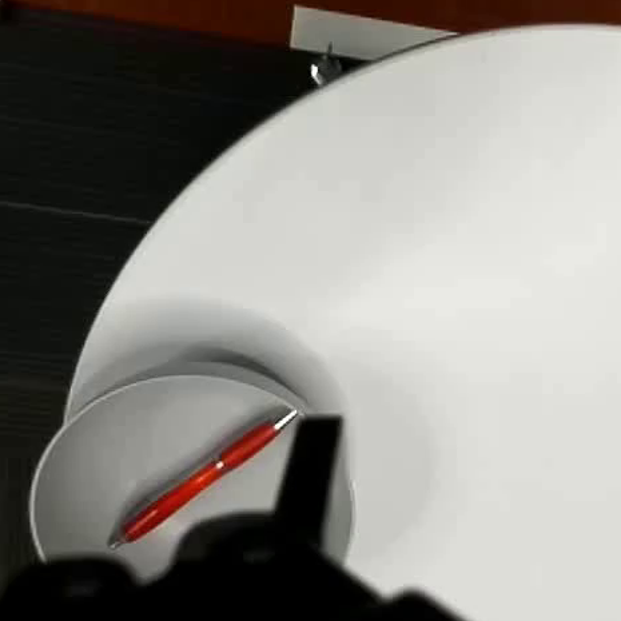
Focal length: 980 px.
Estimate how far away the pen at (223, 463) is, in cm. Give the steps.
Real size: about 13.6 cm
Endpoints: (109, 545), (295, 412)
Size in the image = sqrt((295 - 109)^2 + (545 - 412)^2) = 229 px
Depth = focal length * real size / size in the image = 980 * 13.6 / 229 = 58.2 cm
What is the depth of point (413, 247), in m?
0.553
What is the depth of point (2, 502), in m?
1.426
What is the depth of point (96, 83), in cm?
121.2
